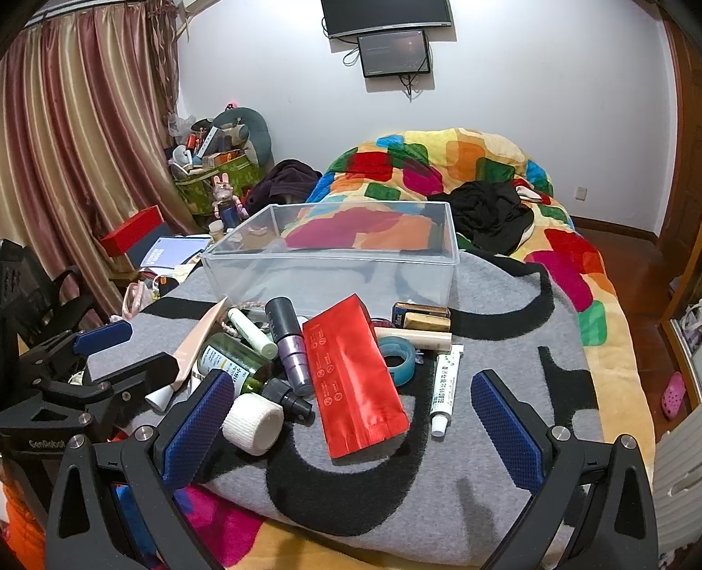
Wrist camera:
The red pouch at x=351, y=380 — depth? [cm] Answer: roughly 18.4 centimeters
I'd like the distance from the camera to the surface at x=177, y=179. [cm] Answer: roughly 167.8 centimeters
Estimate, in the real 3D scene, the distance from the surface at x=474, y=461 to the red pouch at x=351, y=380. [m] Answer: roughly 0.102 meters
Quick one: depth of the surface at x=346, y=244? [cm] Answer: roughly 40.2 centimeters
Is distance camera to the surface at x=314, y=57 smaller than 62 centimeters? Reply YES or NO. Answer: NO
